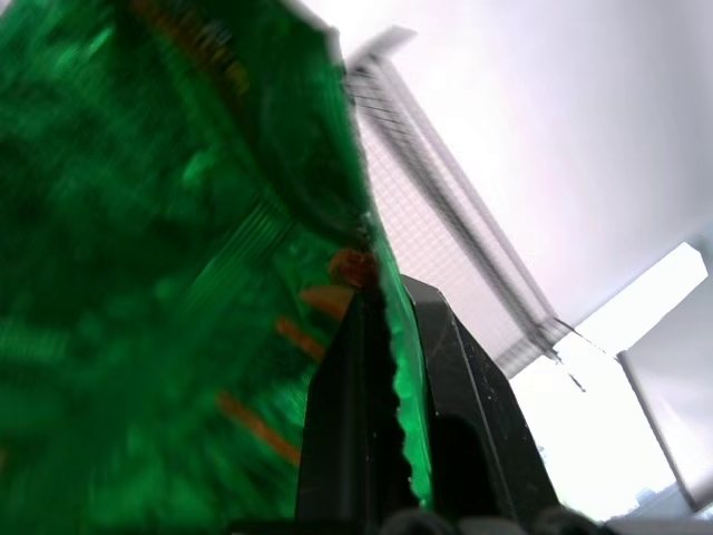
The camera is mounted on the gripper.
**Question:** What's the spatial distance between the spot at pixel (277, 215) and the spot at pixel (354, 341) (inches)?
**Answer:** The distance is about 3 in.

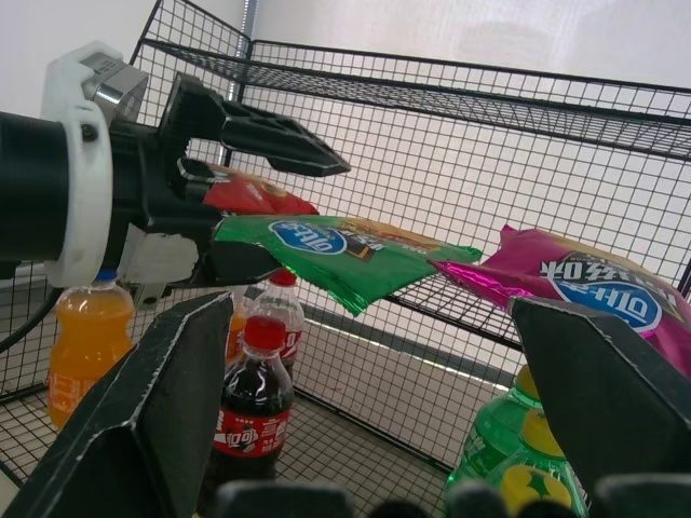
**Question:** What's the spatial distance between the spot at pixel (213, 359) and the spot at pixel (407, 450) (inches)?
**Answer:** The distance is about 15 in.

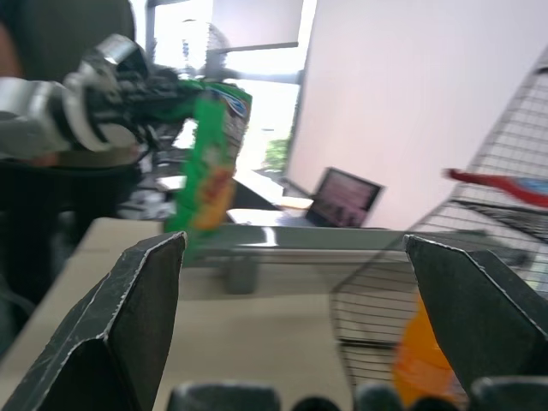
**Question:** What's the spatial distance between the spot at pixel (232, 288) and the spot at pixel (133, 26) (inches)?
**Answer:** The distance is about 33 in.

